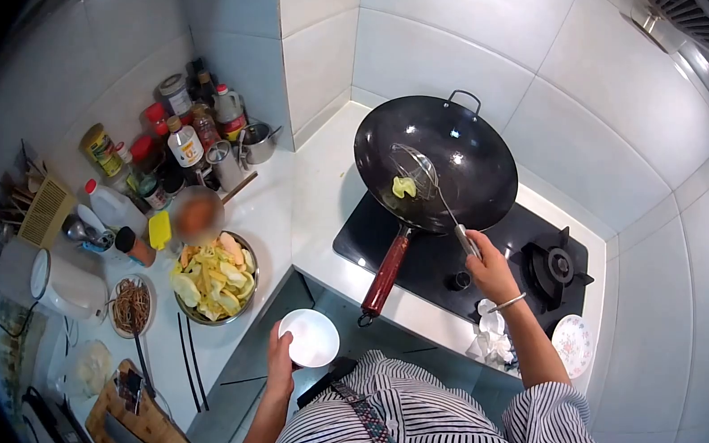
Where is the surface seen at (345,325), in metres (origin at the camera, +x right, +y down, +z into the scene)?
(-0.049, 0.523, 1.308)

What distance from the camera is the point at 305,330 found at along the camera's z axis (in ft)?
1.674

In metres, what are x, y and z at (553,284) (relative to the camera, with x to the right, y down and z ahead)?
(0.548, 0.173, 0.597)

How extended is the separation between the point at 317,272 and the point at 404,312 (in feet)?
0.728

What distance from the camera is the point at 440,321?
58.4 cm

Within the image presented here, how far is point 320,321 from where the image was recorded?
509mm

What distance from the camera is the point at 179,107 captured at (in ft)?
2.077

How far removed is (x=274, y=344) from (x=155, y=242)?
429 millimetres

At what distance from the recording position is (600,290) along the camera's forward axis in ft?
2.056

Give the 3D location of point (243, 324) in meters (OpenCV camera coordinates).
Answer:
(-0.260, 0.233, 0.563)

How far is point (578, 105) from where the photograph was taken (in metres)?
0.491

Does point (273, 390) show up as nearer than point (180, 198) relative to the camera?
Yes

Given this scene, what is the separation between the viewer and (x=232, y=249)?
0.537 meters

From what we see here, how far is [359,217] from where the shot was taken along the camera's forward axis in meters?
0.690

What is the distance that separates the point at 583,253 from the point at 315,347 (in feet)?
2.873

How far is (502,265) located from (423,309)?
0.289 metres

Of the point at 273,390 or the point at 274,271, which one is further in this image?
the point at 274,271

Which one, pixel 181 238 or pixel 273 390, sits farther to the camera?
pixel 181 238

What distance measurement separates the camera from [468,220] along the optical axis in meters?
0.628

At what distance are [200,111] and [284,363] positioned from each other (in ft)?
2.038

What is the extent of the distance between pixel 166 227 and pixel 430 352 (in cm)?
124.6
